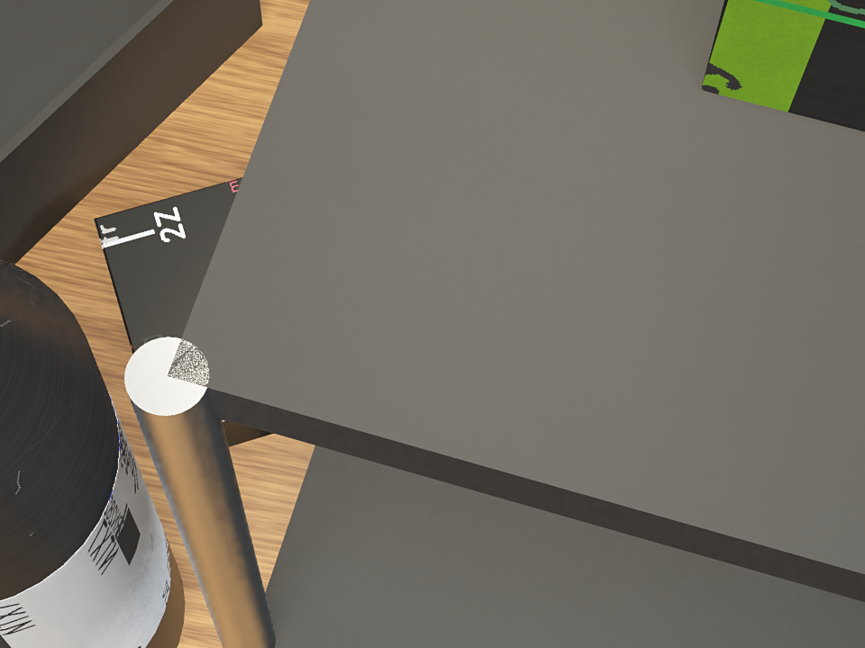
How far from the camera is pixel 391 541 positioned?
1.332 feet

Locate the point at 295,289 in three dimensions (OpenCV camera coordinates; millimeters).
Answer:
(-20, -5, 257)

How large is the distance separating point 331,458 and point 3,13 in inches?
12.22

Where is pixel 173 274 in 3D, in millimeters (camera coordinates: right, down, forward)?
(-85, -16, 588)

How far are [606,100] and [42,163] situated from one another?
35.4 centimetres

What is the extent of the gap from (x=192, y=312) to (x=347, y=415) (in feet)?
0.089

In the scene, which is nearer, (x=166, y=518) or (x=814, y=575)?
(x=814, y=575)

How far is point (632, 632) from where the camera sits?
15.71 inches

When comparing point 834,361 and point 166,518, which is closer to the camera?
point 834,361

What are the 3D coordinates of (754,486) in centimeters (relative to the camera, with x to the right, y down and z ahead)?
(4.4, 2.2, 24.7)

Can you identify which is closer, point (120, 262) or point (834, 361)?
point (834, 361)

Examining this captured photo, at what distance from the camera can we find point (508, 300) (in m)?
0.257

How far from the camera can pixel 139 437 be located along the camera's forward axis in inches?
23.38

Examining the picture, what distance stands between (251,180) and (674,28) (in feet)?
0.227

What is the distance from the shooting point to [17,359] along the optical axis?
37.4cm

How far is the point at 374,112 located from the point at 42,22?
0.414m

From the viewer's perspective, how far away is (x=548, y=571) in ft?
1.326

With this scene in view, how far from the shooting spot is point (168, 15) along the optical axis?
0.595 meters

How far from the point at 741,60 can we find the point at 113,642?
0.297 meters

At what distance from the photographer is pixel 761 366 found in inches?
10.00

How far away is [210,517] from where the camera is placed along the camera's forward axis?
294 millimetres
